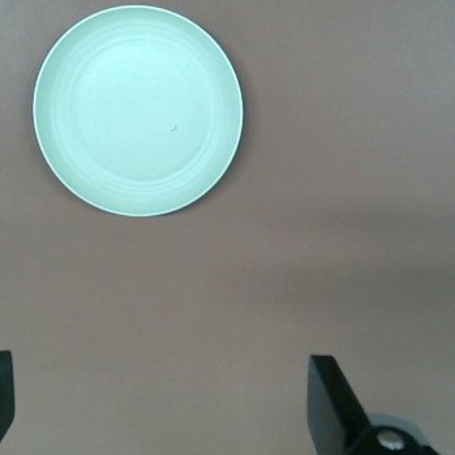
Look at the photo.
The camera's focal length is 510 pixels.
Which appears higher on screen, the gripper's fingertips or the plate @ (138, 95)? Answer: the plate @ (138, 95)
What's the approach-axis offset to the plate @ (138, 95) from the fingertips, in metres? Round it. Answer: 0.41
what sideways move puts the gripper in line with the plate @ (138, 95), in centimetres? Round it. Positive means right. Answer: -5
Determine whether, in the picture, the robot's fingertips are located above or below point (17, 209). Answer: below
